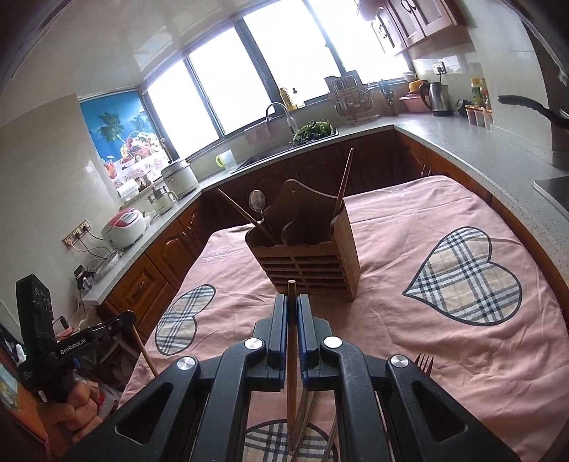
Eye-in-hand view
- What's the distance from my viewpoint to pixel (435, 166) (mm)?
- 665 millimetres
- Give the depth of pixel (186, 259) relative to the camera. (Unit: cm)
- 131.8 centimetres
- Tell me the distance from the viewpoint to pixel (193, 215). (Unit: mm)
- 1449 millimetres
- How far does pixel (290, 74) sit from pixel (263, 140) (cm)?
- 70.3 centimetres
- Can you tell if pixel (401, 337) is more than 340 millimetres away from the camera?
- No
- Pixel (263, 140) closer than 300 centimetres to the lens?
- Yes
